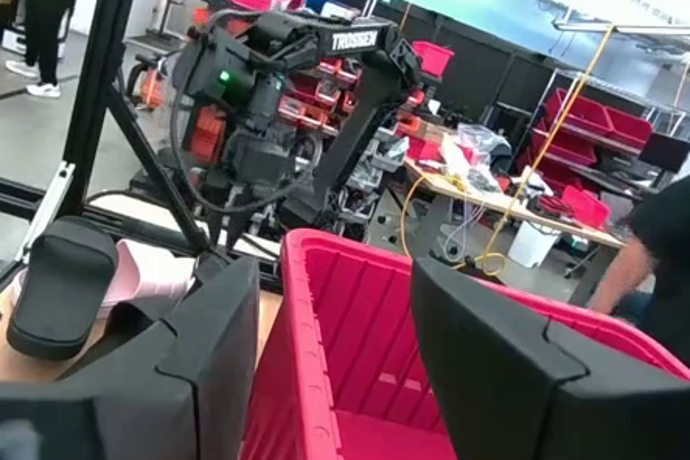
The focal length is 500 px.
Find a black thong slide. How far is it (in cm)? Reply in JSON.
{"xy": [73, 252], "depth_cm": 57.8}
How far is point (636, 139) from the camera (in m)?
4.30
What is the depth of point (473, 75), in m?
4.63
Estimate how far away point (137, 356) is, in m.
0.06
